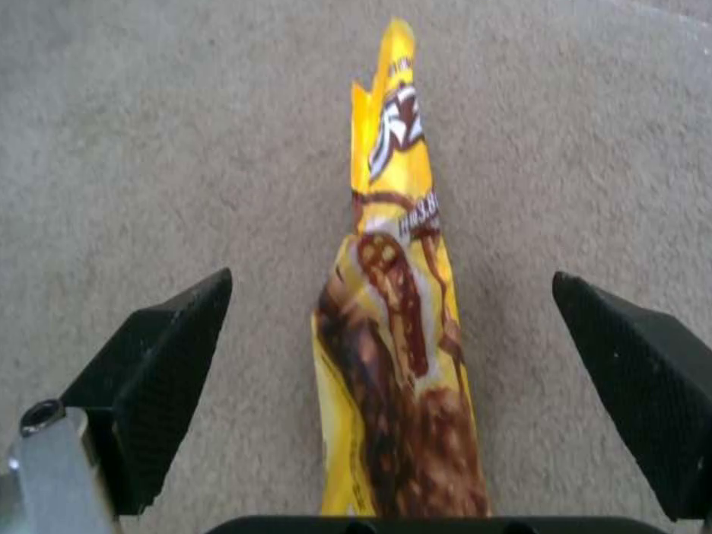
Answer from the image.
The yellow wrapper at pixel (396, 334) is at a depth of 132mm.
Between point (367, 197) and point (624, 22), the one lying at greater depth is point (624, 22).
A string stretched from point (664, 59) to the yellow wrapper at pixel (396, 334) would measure 201mm.
